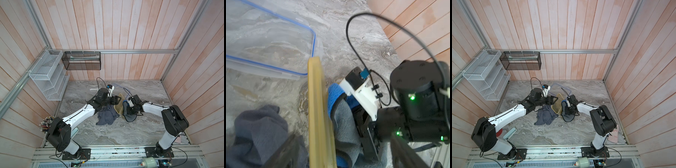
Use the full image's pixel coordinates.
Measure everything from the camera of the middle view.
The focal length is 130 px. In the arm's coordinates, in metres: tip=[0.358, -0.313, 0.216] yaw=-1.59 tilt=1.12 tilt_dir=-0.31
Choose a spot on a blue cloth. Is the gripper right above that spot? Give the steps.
Blue cloth: pixel (336, 92)
Going straight down, the gripper lands at: (292, 147)
Offset right in the image: about 0.037 m
Offset up in the image: about 0.074 m
Image right, in the arm's axes = (cos(yaw), sin(yaw)) = (cos(-1.59), sin(-1.59)) = (-0.019, -1.000)
Image up, in the arm's axes = (-sin(yaw), cos(yaw)) = (1.000, -0.019)
Move = offset right * image right + offset up * image up = 0.037 * (-0.019, -1.000) + 0.074 * (1.000, -0.019) = (0.073, -0.038) m
Goal = tip + move = (0.358, -0.313) + (0.073, -0.038) = (0.431, -0.351) m
Length of the move = sqrt(0.073^2 + (-0.038)^2) = 0.082 m
Lined up (within 0.02 m)? 0.082 >= 0.02, so no
